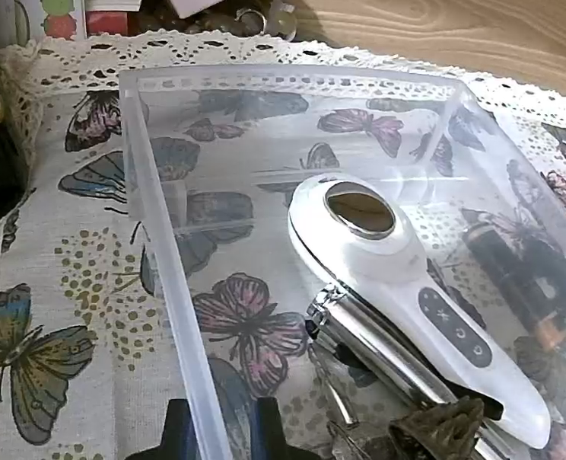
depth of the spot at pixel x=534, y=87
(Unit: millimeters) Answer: Approximately 375 millimeters.
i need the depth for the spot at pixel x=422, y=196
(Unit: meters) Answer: Approximately 0.261 meters.
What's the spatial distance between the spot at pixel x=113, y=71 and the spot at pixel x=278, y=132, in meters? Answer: Approximately 0.111 meters.
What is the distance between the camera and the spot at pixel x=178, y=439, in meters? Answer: Approximately 0.089 meters.
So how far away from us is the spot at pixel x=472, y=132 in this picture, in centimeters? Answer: Approximately 21.6 centimeters.
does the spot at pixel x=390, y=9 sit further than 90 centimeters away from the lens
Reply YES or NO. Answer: NO.
